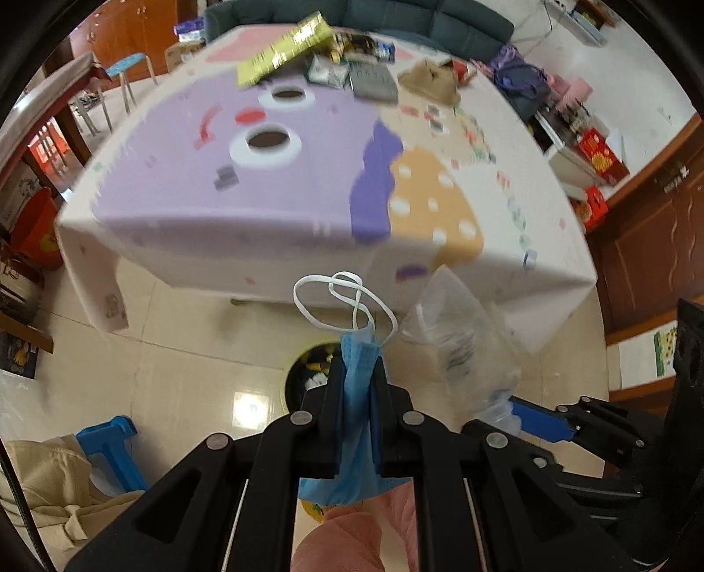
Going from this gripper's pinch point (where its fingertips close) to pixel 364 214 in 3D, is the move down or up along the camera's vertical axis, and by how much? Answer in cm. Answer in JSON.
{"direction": "up", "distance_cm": 9.8}

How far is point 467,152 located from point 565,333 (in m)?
1.288

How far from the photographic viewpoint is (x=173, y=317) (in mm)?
756

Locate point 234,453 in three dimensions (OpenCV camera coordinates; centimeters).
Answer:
(-3.4, 4.5, 6.4)

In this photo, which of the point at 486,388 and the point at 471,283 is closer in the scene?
the point at 486,388

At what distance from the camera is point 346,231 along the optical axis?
199 millimetres

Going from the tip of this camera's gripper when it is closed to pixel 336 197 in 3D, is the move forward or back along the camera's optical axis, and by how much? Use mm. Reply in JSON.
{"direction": "forward", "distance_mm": 71}

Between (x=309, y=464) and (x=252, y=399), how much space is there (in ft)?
2.509

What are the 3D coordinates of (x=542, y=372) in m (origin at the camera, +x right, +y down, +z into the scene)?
(0.849, 0.329, 0.953)

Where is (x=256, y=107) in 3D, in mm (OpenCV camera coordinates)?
(-106, -212, 233)

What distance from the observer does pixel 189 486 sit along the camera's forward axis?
4.8cm

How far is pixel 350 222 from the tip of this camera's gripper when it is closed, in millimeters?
112

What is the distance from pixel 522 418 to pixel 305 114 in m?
0.329

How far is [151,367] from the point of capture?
0.684 metres

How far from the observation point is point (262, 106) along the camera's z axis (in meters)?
0.235

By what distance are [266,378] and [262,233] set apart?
2.163 feet

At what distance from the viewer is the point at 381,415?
0.079 meters

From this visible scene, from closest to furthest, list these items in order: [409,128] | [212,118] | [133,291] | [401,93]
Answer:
[212,118], [409,128], [401,93], [133,291]

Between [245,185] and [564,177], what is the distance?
192.2 centimetres

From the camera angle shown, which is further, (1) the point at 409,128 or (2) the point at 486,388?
(1) the point at 409,128

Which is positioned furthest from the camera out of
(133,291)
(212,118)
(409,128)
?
(133,291)

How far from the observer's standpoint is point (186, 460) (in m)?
0.054

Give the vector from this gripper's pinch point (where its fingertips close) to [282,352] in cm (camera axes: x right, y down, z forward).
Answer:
(-20.9, 13.1, 66.4)

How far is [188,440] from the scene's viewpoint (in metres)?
0.638

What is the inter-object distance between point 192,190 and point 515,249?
0.295m

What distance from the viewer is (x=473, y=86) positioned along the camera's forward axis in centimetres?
39.3
